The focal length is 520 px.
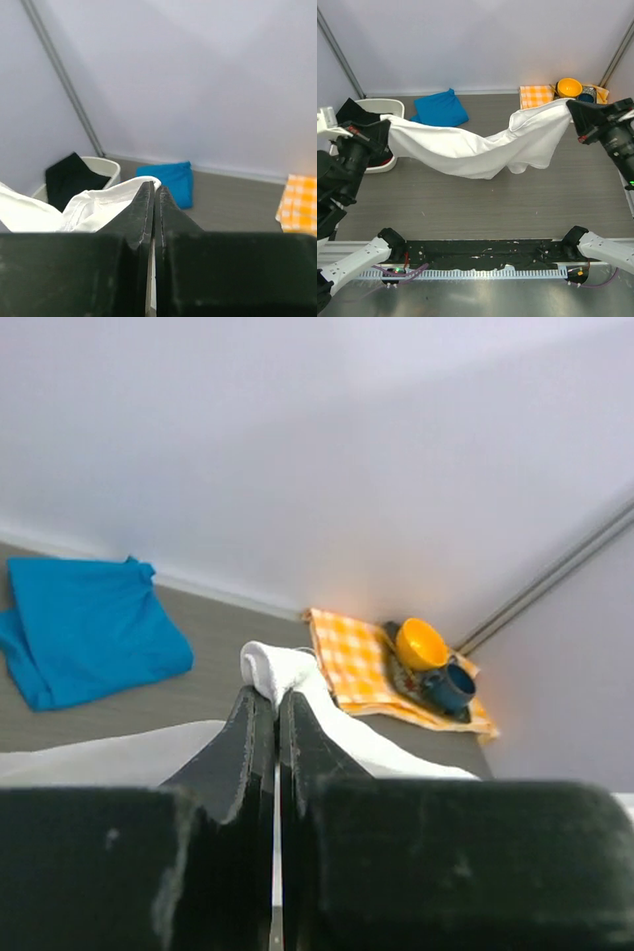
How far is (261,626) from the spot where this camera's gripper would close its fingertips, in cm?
73.9

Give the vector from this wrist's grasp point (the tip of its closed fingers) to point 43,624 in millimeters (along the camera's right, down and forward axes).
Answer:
(-322, -31, 466)

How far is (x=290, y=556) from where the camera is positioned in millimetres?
876

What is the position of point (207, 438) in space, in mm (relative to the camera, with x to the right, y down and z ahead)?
(-145, -260, 679)

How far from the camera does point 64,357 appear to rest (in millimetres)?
567

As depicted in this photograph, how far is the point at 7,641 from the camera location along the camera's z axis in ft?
1.92

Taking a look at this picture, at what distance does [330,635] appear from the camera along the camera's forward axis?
37.68 inches

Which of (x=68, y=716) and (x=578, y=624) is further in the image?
(x=578, y=624)

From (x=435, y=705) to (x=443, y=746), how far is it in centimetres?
8.1

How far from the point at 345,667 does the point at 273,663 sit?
78.3 centimetres

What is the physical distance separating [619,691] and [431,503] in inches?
17.38

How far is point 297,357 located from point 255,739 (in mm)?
634

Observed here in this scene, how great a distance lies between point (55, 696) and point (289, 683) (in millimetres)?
535

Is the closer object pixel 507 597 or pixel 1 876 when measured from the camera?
pixel 1 876

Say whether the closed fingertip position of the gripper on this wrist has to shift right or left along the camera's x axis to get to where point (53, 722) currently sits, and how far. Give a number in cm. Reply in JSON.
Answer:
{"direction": "left", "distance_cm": 29.2}

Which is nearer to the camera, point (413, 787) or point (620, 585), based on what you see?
point (413, 787)

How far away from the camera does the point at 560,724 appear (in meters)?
0.96

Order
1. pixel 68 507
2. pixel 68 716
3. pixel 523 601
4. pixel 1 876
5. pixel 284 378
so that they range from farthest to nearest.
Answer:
pixel 523 601 → pixel 68 507 → pixel 284 378 → pixel 68 716 → pixel 1 876

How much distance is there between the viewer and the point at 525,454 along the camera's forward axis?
32.02 inches

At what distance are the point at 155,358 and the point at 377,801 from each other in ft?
2.21

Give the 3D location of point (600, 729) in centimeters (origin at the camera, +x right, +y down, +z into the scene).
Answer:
(47.7, 16.2, 89.6)

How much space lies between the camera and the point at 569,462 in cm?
84.1

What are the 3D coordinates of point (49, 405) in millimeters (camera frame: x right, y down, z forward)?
(-321, -275, 601)

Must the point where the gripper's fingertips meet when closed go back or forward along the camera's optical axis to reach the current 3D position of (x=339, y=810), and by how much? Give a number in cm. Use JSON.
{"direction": "back", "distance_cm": 11.5}

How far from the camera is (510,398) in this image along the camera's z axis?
73.2cm

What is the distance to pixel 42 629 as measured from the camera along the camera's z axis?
60.9 centimetres

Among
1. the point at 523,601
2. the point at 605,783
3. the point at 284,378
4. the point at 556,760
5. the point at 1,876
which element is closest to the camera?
the point at 1,876
